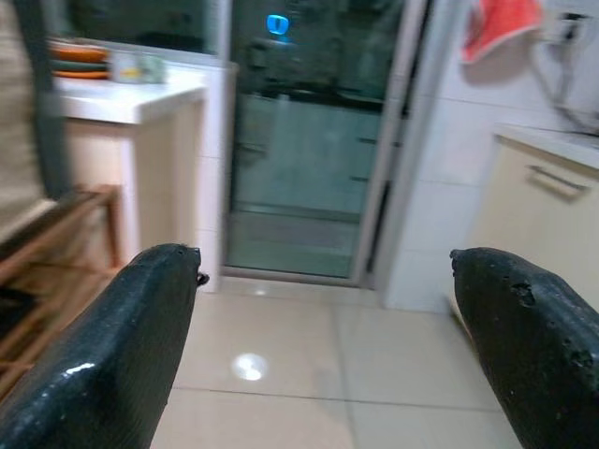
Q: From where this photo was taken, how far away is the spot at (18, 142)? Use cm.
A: 48.1 centimeters or so.
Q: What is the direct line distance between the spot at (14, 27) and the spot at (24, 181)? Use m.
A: Somewhere around 0.187 meters.
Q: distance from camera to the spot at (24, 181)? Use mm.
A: About 498 millimeters.
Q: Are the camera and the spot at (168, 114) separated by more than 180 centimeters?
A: No.
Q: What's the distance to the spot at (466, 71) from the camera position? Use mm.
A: It's about 1111 millimeters away.
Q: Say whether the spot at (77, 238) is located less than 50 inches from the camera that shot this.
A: Yes.
